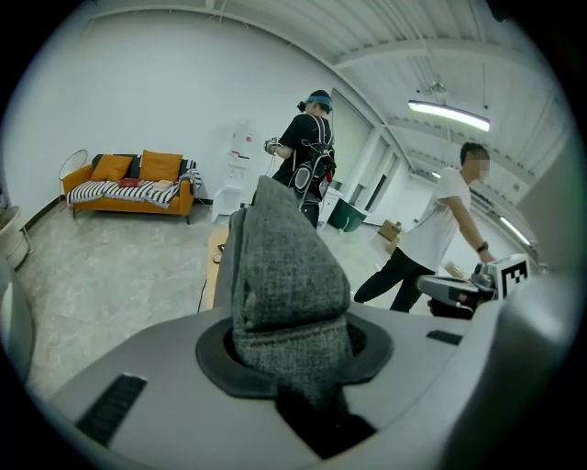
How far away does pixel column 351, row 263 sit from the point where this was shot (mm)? The estimated depth of pixel column 351, row 263 from the camera is 1867 mm.
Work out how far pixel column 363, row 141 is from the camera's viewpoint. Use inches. Pixel column 363, row 141 sits 98.7 in from the camera.
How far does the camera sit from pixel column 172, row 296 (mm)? Along the camera's viewing axis, pixel column 172, row 296 is 690 mm out.
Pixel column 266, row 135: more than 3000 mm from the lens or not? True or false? false
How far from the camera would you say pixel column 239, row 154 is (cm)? The distance from the camera to pixel column 239, row 154 is 143.9 cm.
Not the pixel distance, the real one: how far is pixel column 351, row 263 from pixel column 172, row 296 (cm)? Taking depth into account, pixel column 351, row 263 and pixel column 172, row 296 are 202.4 cm apart.
